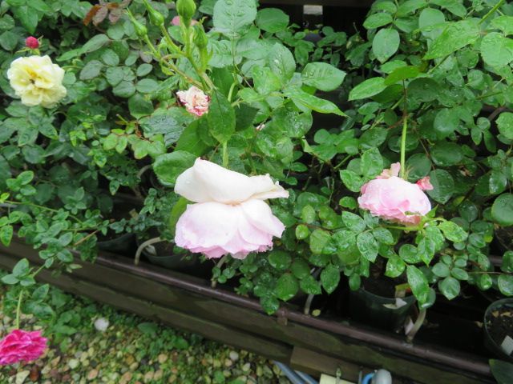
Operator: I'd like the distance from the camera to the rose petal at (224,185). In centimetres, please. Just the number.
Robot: 50.7
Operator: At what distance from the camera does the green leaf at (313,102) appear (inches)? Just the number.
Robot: 21.1
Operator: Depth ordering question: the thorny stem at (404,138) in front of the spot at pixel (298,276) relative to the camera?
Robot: Yes.
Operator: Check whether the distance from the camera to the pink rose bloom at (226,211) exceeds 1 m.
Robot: No.
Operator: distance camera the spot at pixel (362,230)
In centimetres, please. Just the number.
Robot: 64.3
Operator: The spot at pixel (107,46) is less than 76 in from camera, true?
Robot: Yes.
